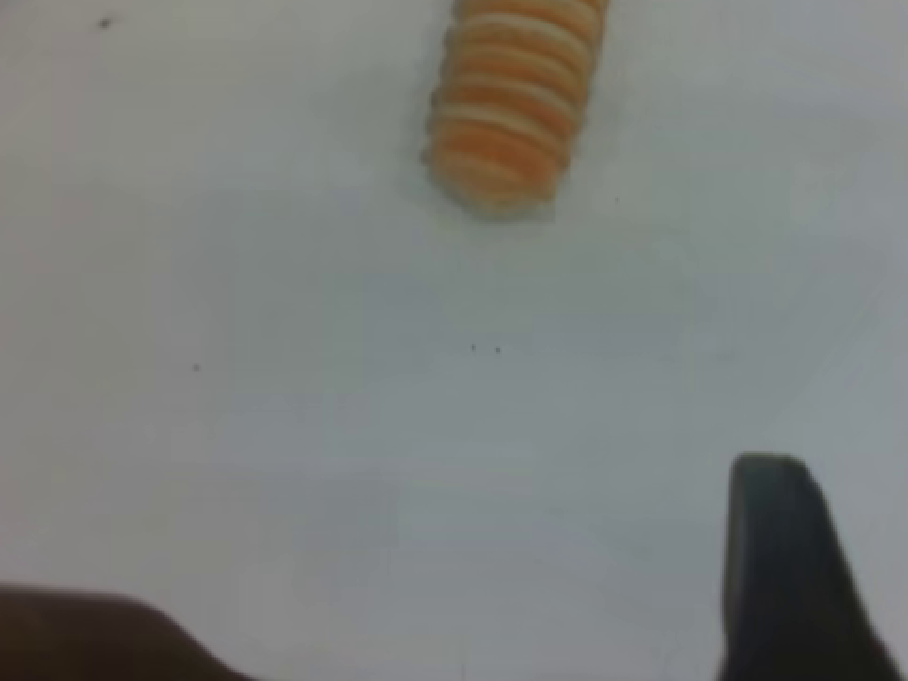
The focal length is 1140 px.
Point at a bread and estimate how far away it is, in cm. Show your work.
Position in the image: (516, 55)
Edge pixels: (445, 41), (593, 77)
Span in the image = sqrt((593 - 445)^2 + (77 - 41)^2) = 152 px
Real span ≈ 6.3 cm
Distance from the camera = focal length * real span / span in the image = 1140 * 6.3 / 152 = 47.2 cm
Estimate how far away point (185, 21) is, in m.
0.514
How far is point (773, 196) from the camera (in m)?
0.475
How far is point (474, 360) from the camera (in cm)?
44.3
